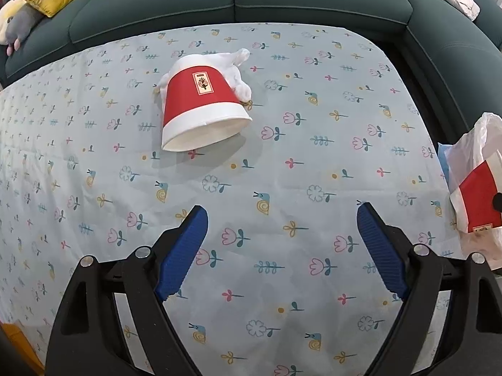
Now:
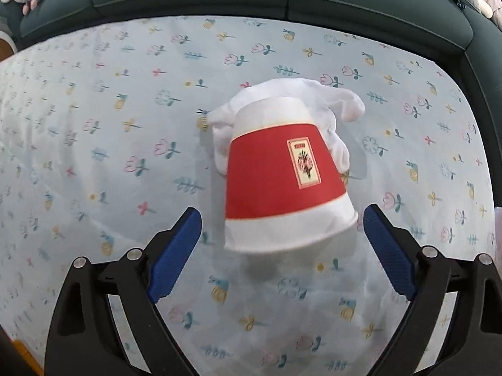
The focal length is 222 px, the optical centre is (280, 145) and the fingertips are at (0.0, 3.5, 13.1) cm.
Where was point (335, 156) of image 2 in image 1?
[238, 92]
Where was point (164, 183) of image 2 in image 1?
[132, 128]
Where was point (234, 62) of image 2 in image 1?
[177, 54]
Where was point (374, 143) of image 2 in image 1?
[274, 83]
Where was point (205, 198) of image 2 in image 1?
[156, 131]
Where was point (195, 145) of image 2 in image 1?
[151, 104]
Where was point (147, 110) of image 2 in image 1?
[121, 92]
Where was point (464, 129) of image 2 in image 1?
[374, 68]
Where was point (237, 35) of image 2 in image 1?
[179, 39]
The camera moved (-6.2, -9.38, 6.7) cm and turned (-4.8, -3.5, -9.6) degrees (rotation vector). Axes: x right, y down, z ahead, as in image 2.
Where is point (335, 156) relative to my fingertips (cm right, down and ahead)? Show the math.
Same point in image 1: (238, 92)
Lens distortion: small
With the camera's turn undone = (238, 92) rotated by (4.8, 3.5, 9.6) degrees = (262, 67)
Shift in y = 67 - 156 = -89 px
Pixels from centre = 67 - 145 = -78 px
Depth = (focal length * move down - pixels from centre * move ahead) / shift = (222 * (-9.38) - (-78) * 6.7) / (-89) = (-2082.36 - (-522.6)) / (-89) = -1559.76 / (-89) = 17.5 cm
Right of the camera = (x - centre x) * depth / focal length = (335 - 280) * 17.5 / 222 = 4.3 cm
Down from the camera = (y - centre y) * depth / focal length = (156 - 145) * 17.5 / 222 = 0.9 cm
Offset = (right, down, depth) - fingertips = (4.3, 0.9, 17.5) - (0.0, 3.5, 13.1) = (4.3, -2.6, 4.4) cm
Between the fingers? no
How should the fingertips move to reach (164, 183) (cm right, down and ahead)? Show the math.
Same point in image 1: (132, 128)
Lens distortion: too large to triangulate
Depth by eye: about 15.4 cm
Right of the camera: about -9.0 cm
Down from the camera: about 3.0 cm
Offset = (right, down, depth) - fingertips = (-9.0, 3.0, 15.4) - (0.0, 3.5, 13.1) = (-9.0, -0.5, 2.3) cm
Between the fingers? no
